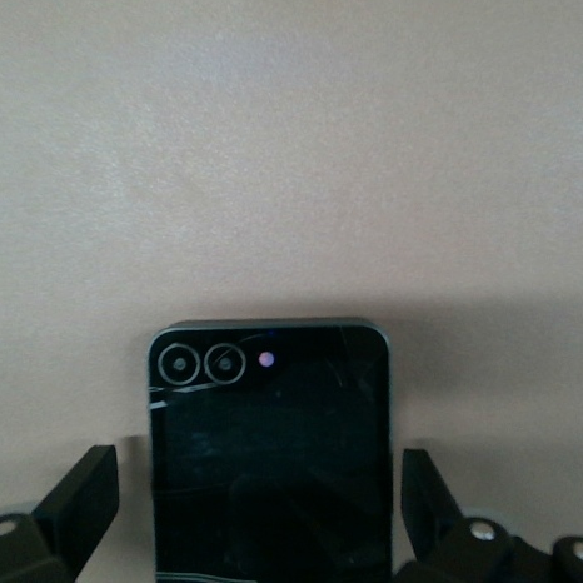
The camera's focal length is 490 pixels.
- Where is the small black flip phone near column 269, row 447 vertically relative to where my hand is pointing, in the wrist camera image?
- Up by 1.6 cm.
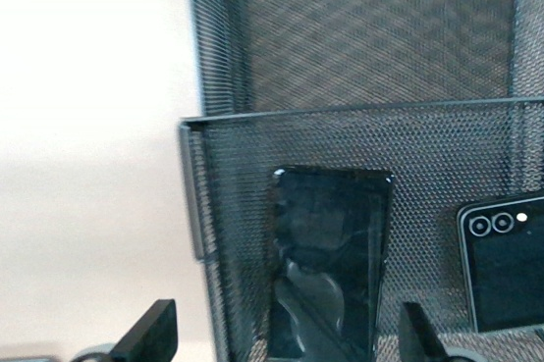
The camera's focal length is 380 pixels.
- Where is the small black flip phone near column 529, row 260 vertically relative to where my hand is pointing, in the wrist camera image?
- Up by 0.1 cm.
